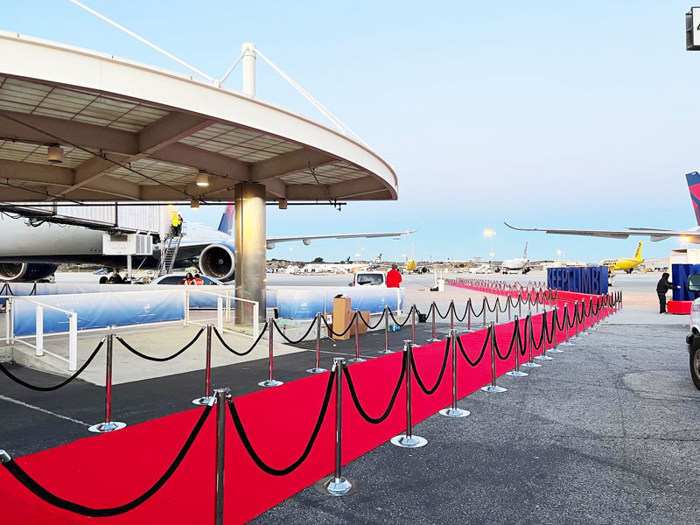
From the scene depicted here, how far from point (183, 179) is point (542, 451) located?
1255cm

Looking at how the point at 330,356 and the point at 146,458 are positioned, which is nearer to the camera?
the point at 146,458

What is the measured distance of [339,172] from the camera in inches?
493

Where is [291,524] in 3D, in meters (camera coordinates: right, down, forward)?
(-0.45, 2.02, 3.61)

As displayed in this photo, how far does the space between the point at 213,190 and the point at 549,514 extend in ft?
44.0

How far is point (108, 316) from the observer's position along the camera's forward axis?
11594 millimetres

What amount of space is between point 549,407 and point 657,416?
131 cm

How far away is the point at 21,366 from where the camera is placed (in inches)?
357

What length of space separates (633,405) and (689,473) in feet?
7.69

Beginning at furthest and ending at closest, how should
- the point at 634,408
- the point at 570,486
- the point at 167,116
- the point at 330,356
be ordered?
1. the point at 330,356
2. the point at 167,116
3. the point at 634,408
4. the point at 570,486

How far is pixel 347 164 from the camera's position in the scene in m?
11.3

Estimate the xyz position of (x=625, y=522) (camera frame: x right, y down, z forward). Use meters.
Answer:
(2.13, 2.01, 3.62)

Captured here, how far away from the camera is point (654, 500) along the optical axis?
156 inches

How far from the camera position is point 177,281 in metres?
21.1

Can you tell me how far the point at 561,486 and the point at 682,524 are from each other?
2.97ft

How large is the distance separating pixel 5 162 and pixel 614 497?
14.4m

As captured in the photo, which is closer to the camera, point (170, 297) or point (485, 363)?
point (485, 363)

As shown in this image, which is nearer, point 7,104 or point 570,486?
point 570,486

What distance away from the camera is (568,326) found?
564 inches

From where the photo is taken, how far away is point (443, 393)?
7.39 m

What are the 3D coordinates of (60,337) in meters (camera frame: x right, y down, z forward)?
(-6.81, 1.76, 11.02)

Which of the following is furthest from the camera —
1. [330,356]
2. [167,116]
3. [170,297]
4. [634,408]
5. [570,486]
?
[170,297]

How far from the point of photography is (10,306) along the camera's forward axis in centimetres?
955
